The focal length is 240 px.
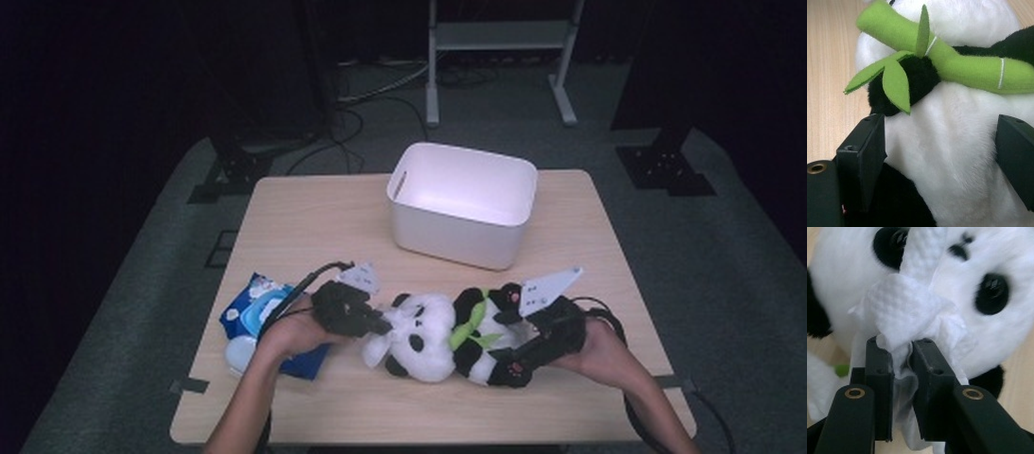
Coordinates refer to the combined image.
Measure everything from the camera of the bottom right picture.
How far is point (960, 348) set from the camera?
10.6cm

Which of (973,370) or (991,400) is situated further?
(973,370)

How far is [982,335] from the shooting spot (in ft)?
0.40

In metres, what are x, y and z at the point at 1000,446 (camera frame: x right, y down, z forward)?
(0.016, 0.022, 0.055)

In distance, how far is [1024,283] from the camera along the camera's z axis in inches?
5.25

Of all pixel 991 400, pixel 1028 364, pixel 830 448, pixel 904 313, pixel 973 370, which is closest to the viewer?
pixel 830 448

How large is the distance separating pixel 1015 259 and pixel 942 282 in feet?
0.13

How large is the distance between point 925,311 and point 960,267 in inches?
1.76

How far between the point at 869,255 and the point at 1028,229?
80mm

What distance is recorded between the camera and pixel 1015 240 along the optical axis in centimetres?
12.6

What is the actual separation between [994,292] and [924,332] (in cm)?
5.5

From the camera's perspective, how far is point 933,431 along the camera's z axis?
0.08m

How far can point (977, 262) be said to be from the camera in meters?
0.13

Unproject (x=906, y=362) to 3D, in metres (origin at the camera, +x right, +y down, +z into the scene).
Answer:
(-0.006, 0.008, 0.095)

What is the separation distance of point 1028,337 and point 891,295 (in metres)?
0.17

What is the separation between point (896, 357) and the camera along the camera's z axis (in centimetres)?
9.3

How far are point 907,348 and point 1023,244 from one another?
81mm

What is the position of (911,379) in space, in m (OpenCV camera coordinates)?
(-0.004, 0.014, 0.090)

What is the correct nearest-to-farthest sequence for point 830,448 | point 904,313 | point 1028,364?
point 830,448, point 904,313, point 1028,364

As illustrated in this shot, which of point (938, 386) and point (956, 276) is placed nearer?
point (938, 386)

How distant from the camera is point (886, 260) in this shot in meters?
0.10

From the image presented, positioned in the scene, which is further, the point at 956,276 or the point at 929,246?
the point at 956,276

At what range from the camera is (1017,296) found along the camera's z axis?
0.14 meters
